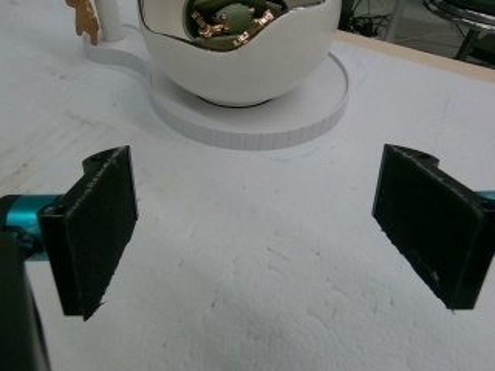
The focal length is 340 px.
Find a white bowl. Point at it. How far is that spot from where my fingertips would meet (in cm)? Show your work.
Where the fingertips would meet: pixel (255, 204), depth ≈ 11.2 cm
White bowl: pixel (242, 76), depth ≈ 20.2 cm
Forward = object depth - fingertip depth = 20.2 - 11.2 = 9.0 cm
Right of the fingertips ≈ -0.1 cm
Down from the fingertips ≈ -7.2 cm
Total distance = √(forward² + right² + down²) = √(9.0² + (-0.1)² + (-7.2)²) = 11.5 cm
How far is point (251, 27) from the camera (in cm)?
18.6
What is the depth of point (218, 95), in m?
0.222
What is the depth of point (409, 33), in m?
1.778
